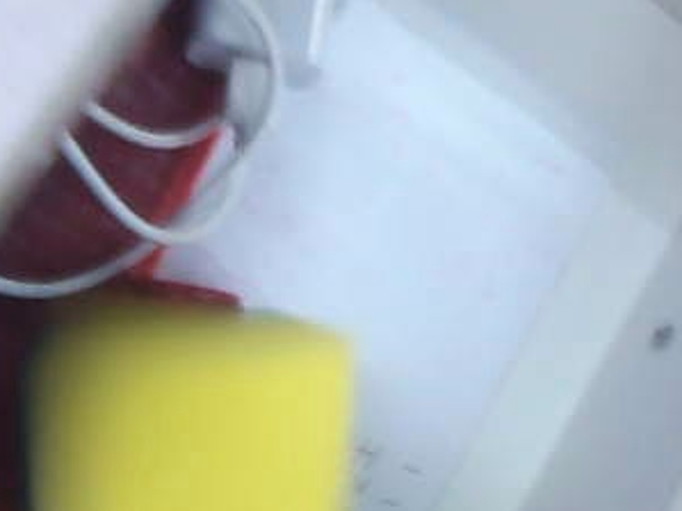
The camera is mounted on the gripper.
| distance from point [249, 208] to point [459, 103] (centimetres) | 7.1 |
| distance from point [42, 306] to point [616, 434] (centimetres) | 15.8 |
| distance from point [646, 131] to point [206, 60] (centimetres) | 14.0 |
